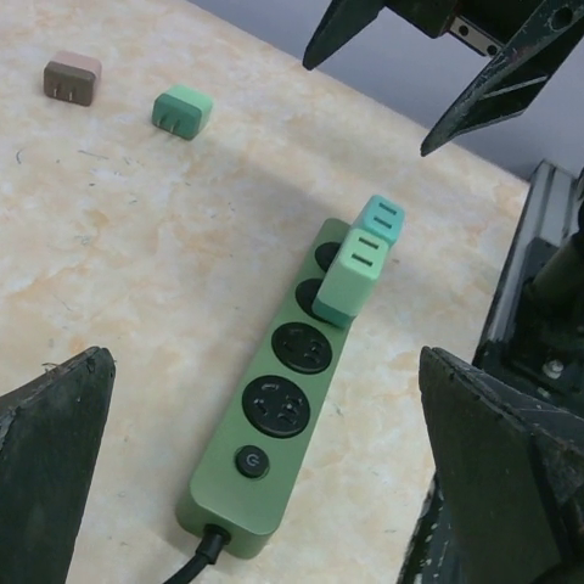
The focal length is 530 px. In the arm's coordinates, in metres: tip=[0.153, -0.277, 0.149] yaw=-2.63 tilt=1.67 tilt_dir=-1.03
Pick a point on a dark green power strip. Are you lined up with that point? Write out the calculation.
Dark green power strip: at (235, 498)
Going straight down, the gripper lands at: (196, 529)
Error right in the image ≈ 0.015 m
Error up in the image ≈ 0.010 m
Image right, in the arm's axes = (cos(yaw), sin(yaw)) = (cos(-2.63), sin(-2.63)) = (-0.872, -0.490)
Image up, in the arm's axes = (-sin(yaw), cos(yaw)) = (0.490, -0.872)
Move = error right × image right + error up × image up = 0.015 × (-0.872, -0.490) + 0.010 × (0.490, -0.872) = (-0.008, -0.016) m
New position = tip + move = (0.153, -0.277) + (-0.008, -0.016) = (0.145, -0.293) m
Distance to move = √((-0.008)² + (-0.016)²) = 0.018 m
Lined up (within 0.02 m)? 0.018 < 0.02, so yes
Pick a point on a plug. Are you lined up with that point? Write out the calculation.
Plug: at (351, 280)
Going straight down, the gripper lands at: (196, 529)
Error right in the image ≈ 0.067 m
Error up in the image ≈ 0.124 m
Image right, in the arm's axes = (cos(yaw), sin(yaw)) = (cos(-2.63), sin(-2.63)) = (-0.872, -0.490)
Image up, in the arm's axes = (-sin(yaw), cos(yaw)) = (0.490, -0.872)
Move = error right × image right + error up × image up = 0.067 × (-0.872, -0.490) + 0.124 × (0.490, -0.872) = (0.002, -0.141) m
New position = tip + move = (0.153, -0.277) + (0.002, -0.141) = (0.155, -0.418) m
Distance to move = √(0.002² + (-0.141)²) = 0.141 m
Lined up (within 0.02 m)? 0.141 ≥ 0.02, so no
